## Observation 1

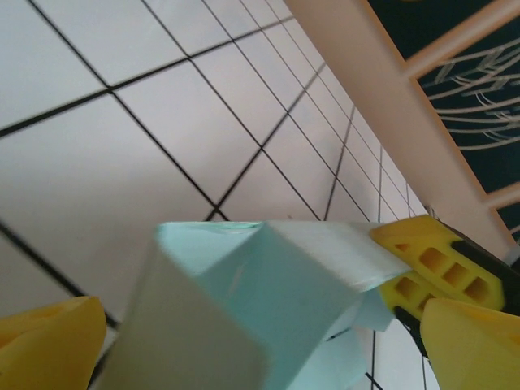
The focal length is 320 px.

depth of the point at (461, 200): 28.7 in
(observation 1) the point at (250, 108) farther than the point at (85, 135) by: 5.7 in
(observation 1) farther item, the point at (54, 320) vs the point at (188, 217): the point at (188, 217)
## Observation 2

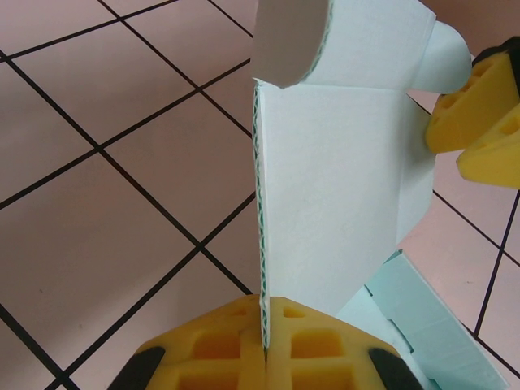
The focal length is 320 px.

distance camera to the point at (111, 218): 8.1 in
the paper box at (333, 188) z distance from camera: 4.7 in
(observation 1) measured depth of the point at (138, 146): 7.7 in
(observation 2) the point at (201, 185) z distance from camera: 9.3 in
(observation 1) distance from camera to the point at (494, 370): 2.6 in
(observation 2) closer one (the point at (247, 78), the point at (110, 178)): the point at (110, 178)
